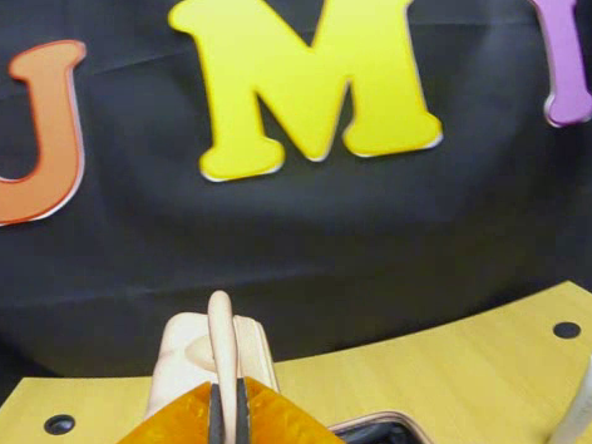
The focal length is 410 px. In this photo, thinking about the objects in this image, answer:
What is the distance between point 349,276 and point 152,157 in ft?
1.08

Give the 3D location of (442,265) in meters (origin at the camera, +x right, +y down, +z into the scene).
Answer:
(0.230, 0.076, 0.598)

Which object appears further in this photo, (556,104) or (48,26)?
(556,104)

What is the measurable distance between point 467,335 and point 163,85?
2.112ft

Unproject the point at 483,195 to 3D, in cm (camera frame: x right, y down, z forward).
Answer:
(29.3, -4.5, 57.6)

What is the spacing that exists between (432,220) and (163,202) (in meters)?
0.38

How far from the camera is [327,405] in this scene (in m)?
0.51

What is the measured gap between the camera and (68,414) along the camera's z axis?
18.34 inches

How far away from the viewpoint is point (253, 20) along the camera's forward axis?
45.1 centimetres

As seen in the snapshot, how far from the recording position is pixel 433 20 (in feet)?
1.61

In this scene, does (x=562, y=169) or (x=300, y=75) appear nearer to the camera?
(x=300, y=75)

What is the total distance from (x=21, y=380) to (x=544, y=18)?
3.816 ft

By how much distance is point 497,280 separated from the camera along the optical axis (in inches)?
25.20

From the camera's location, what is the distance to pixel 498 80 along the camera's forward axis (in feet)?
1.75

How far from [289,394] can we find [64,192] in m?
0.45

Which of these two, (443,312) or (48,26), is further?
(443,312)

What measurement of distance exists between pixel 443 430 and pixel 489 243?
0.34 meters

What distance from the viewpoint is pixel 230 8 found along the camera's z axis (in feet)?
1.45

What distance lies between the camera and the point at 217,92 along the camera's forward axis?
0.47m

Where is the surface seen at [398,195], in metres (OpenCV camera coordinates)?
(0.144, -0.042, 0.548)

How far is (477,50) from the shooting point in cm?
51.3
